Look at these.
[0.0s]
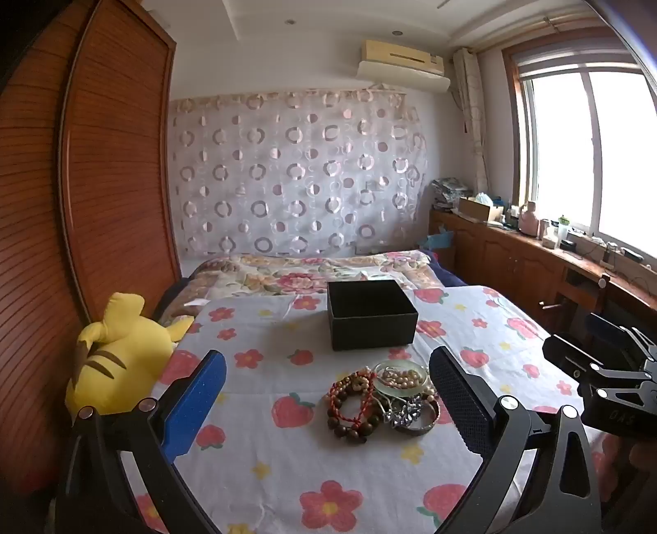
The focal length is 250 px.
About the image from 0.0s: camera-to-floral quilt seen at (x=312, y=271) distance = 138.8 centimeters.
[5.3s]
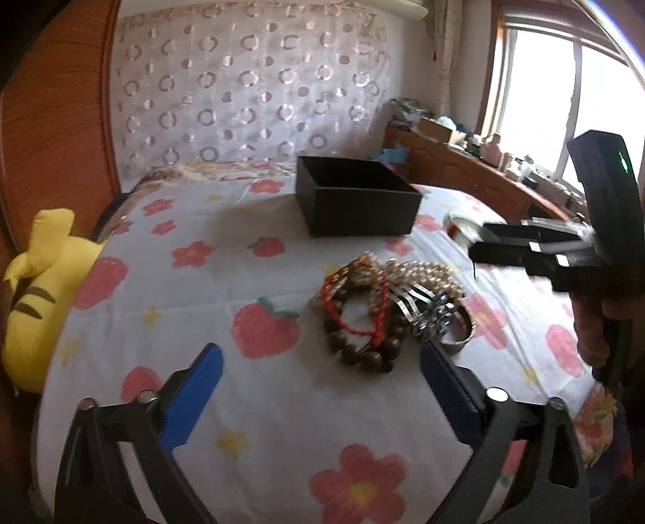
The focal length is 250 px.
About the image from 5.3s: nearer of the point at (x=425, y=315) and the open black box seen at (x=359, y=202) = The point at (x=425, y=315).
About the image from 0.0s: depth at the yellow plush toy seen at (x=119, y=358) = 42.9 centimeters.
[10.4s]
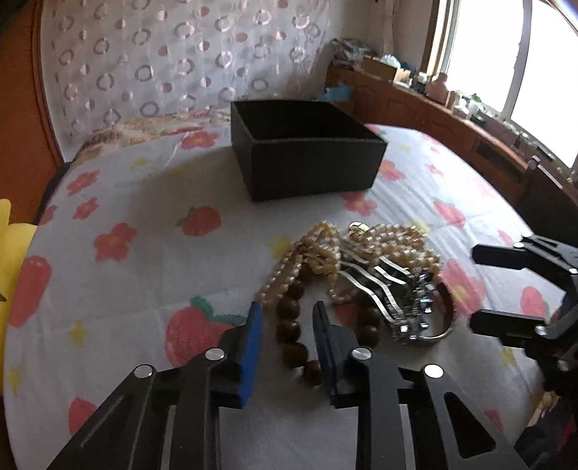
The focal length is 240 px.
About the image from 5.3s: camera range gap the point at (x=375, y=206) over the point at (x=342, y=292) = 6.3 centimeters.
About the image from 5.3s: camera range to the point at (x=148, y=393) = 6.2 centimeters.
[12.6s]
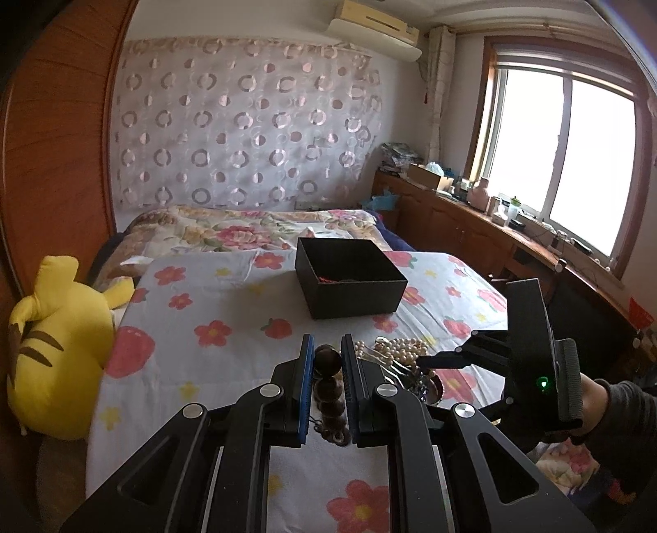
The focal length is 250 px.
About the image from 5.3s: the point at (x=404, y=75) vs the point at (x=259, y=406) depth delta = 152.1 centimeters.
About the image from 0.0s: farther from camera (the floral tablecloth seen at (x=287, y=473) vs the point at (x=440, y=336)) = The point at (x=440, y=336).
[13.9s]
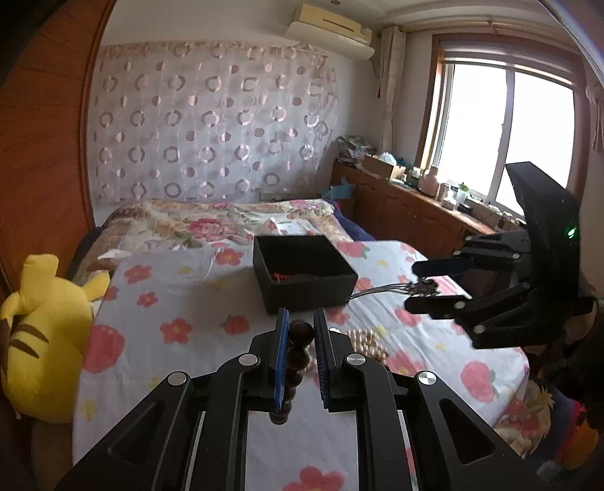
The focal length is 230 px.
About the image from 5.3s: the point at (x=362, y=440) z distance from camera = 11.7 centimeters.
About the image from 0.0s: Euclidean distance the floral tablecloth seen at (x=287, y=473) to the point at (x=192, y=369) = 21.1 centimeters.
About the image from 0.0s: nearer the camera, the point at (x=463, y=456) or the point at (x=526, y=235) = The point at (x=463, y=456).
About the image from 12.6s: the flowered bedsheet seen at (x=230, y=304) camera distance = 31.8 centimeters.
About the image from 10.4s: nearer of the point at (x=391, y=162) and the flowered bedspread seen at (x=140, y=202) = The flowered bedspread seen at (x=140, y=202).
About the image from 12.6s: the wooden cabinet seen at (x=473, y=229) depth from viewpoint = 140.3 centimeters.
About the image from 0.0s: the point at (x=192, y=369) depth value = 31.4 centimeters.
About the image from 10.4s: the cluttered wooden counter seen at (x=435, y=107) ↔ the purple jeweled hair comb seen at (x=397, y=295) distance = 151.5 centimeters.
